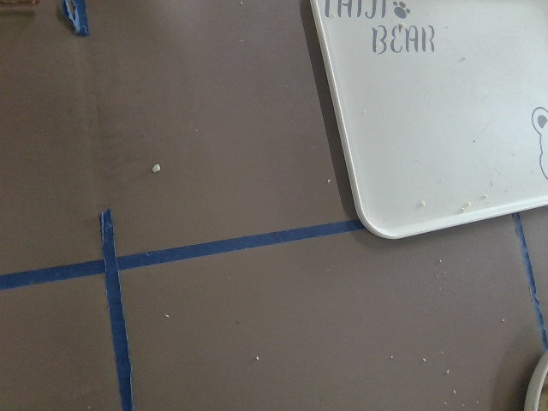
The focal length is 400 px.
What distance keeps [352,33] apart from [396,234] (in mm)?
196

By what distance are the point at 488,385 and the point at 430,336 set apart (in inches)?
3.20

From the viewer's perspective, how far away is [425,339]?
1.192 ft

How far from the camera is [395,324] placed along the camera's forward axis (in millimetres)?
355

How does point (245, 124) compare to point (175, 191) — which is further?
point (245, 124)

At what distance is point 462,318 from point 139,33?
15.07 inches

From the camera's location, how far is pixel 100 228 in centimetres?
28.7

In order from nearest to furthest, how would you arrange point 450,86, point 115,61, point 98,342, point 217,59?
point 98,342, point 115,61, point 217,59, point 450,86

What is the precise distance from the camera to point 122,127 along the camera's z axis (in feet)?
0.994

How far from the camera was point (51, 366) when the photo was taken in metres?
0.265

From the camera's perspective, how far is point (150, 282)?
11.54 inches

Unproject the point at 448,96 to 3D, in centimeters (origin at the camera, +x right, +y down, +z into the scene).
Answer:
(18.0, -11.6, 41.2)

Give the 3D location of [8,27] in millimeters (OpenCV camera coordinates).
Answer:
(-193, -131, 287)

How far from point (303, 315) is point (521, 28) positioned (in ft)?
1.386

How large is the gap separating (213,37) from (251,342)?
0.254 m

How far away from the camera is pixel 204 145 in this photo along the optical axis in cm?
32.2

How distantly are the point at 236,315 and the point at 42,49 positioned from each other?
247 mm

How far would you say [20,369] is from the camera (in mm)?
259

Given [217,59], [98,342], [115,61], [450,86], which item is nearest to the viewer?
[98,342]

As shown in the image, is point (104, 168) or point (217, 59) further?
point (217, 59)

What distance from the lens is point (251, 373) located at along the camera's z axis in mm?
307

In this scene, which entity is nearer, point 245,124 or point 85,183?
point 85,183

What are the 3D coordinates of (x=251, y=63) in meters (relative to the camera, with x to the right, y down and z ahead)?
(-0.020, -0.125, 0.346)
